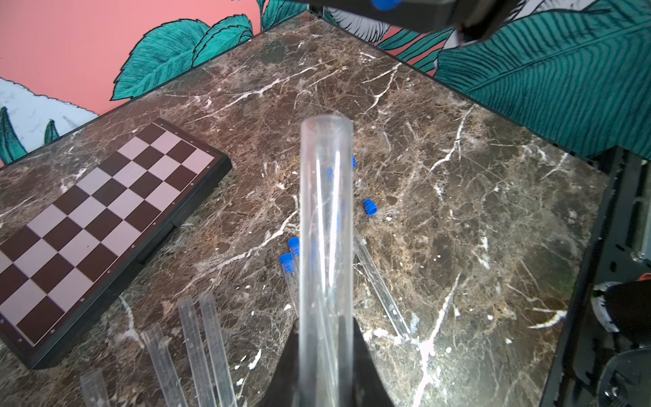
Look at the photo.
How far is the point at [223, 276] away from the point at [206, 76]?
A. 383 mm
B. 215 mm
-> A
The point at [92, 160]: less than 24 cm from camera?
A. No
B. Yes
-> A
